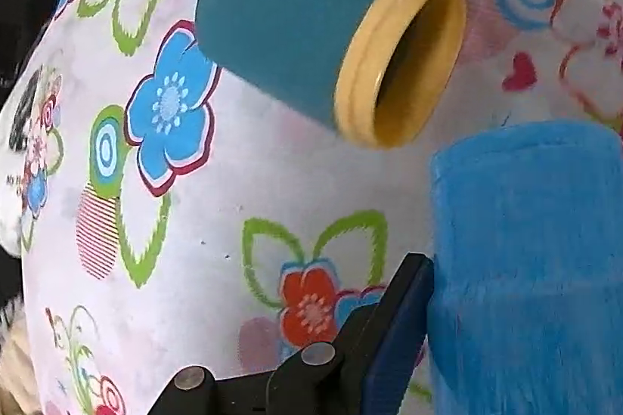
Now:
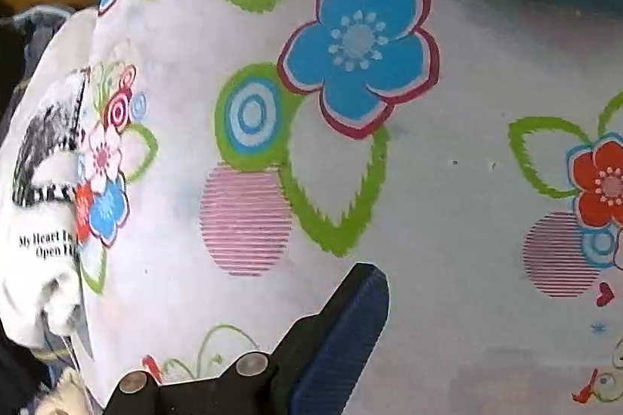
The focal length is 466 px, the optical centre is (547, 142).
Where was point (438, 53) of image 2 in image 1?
[213, 131]
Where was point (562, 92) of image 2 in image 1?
[291, 201]
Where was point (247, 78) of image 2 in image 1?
[107, 117]
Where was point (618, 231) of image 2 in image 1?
hidden
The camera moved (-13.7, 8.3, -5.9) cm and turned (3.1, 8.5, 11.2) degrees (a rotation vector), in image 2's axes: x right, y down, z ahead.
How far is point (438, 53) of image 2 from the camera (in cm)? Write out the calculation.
In image 1: (213, 131)
Lens distortion: too large to triangulate
Estimated depth ≈ 22.1 cm
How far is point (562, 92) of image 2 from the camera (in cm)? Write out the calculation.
In image 1: (291, 201)
Lens distortion: too large to triangulate
Estimated depth ≈ 22.1 cm
